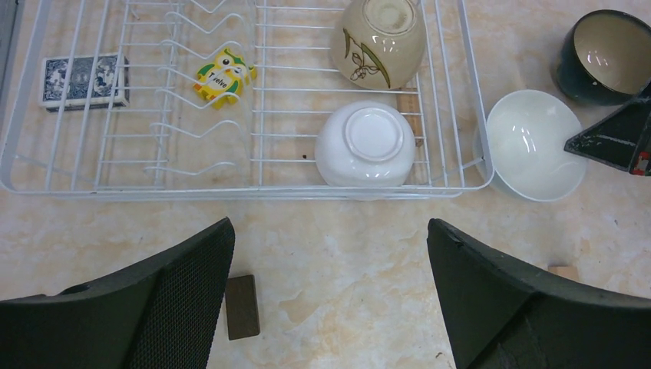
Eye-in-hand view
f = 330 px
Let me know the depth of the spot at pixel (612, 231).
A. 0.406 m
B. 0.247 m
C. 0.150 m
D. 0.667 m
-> A.
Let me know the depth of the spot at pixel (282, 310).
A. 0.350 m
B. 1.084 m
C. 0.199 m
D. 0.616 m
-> A.
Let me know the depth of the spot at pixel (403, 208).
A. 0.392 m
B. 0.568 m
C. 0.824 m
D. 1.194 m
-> A.
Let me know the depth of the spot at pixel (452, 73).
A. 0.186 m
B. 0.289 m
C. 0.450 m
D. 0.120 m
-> C.
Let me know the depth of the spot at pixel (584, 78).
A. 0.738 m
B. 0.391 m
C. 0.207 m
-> B.
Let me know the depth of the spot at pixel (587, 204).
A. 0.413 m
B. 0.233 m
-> A.
